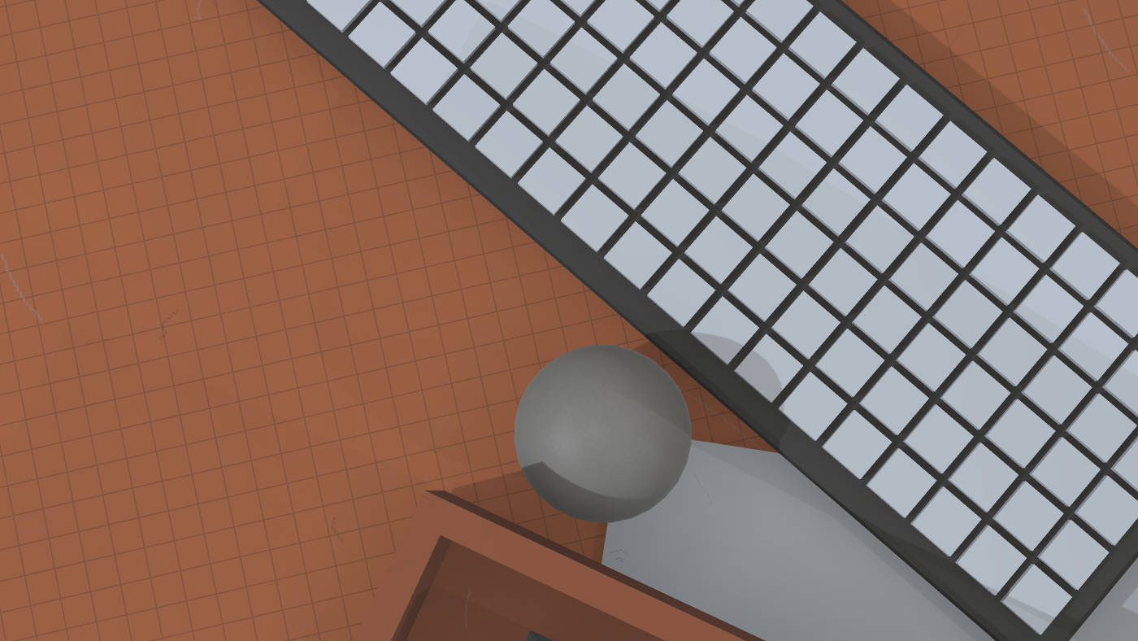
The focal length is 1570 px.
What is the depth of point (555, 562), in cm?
45.2
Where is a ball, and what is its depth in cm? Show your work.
Position in the image: (602, 433)
Opposite edges: (514, 433), (691, 433)
Apparent span = 691 - 514 = 177 px
Real span: about 5.5 cm
Depth = focal length * real span / apparent span = 1570 * 5.5 / 177 = 48.8 cm
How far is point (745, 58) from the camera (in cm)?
52.8
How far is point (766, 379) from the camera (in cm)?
51.6
